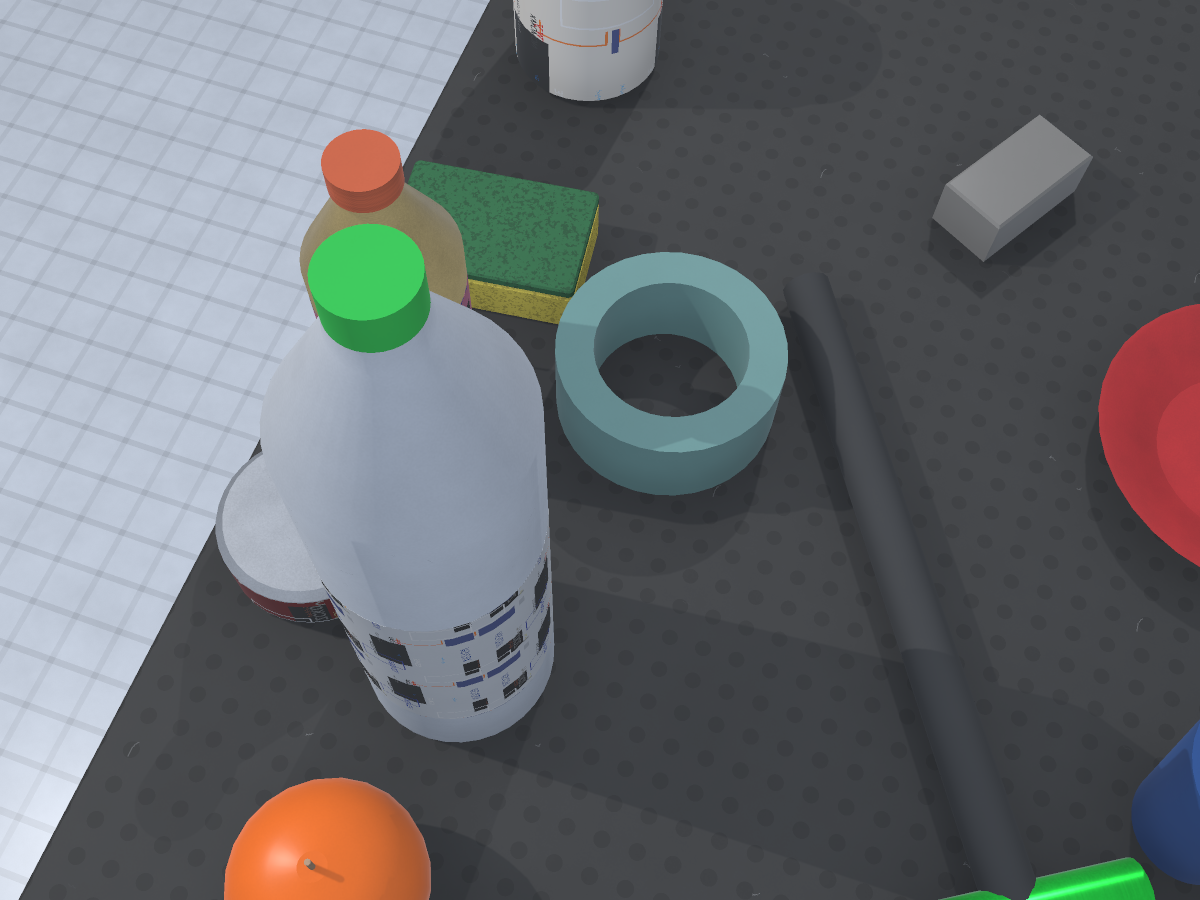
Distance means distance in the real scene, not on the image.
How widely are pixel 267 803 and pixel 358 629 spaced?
0.101 metres

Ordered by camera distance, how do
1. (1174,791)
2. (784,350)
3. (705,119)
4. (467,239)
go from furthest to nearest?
(705,119)
(467,239)
(784,350)
(1174,791)

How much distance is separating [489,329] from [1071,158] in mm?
444

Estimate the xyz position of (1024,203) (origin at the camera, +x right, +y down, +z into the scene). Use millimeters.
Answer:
(227, -132, 697)

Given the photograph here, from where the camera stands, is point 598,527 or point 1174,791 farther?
point 598,527

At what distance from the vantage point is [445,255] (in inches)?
21.09

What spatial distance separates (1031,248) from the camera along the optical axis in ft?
2.372

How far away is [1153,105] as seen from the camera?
771 mm

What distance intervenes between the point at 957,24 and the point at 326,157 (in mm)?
467

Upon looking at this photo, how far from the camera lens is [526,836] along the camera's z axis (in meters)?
0.576

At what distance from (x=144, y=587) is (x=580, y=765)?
0.934 m

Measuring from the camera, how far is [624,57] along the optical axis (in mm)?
734

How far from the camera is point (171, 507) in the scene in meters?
1.436

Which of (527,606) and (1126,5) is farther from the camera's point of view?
(1126,5)

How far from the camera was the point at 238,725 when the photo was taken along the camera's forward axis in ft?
1.954

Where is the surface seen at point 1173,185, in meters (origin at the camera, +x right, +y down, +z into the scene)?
(0.327, -0.151, 0.744)

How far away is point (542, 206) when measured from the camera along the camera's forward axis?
0.688 metres

